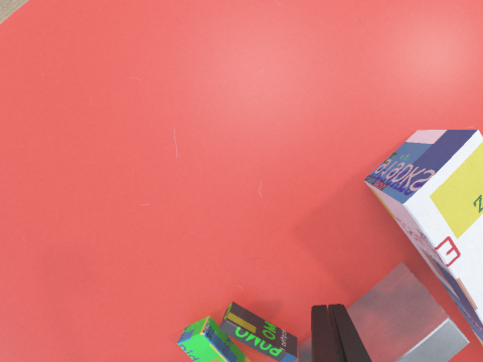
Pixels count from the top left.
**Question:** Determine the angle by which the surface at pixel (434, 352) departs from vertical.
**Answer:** 90°

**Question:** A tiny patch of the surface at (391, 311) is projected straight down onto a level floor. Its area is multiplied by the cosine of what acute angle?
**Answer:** 90°

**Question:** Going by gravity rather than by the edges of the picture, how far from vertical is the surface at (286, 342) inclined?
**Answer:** 0°

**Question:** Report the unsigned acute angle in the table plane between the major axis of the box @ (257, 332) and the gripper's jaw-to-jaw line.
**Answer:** 34°

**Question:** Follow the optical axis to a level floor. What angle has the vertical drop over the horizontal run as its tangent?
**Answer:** 77°

